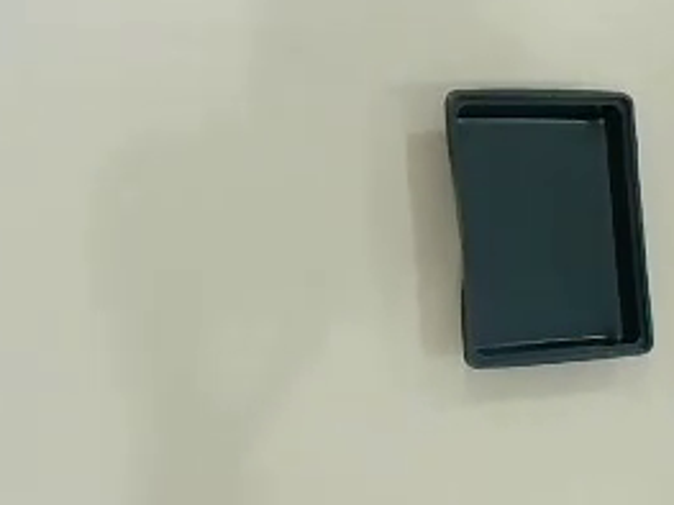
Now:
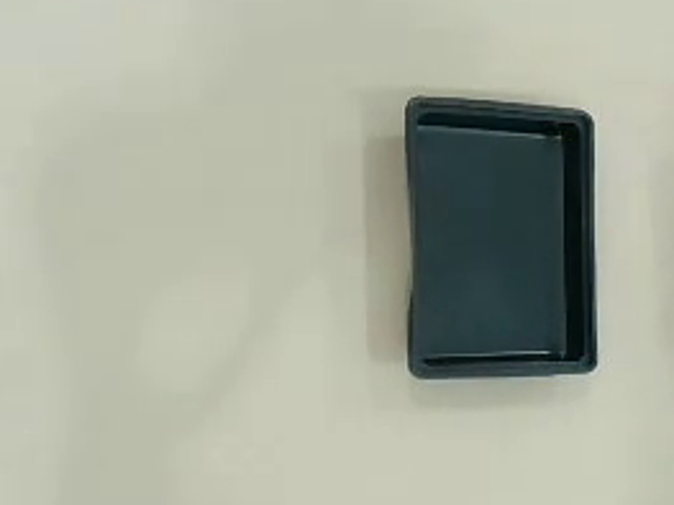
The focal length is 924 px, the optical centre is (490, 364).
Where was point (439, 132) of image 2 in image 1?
[479, 123]
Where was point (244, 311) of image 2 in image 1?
[298, 313]
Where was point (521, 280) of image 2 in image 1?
[572, 266]
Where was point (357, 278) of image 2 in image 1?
[408, 274]
